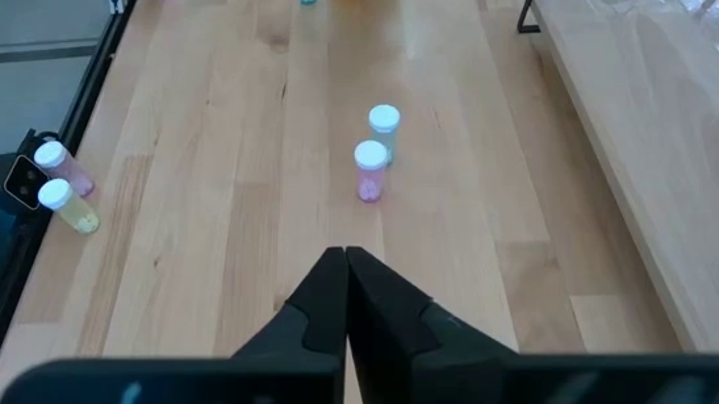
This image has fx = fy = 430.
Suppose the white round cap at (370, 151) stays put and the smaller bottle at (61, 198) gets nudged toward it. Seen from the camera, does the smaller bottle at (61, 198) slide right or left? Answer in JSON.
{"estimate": "right"}
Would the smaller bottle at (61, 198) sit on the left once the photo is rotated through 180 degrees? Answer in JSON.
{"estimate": "no"}
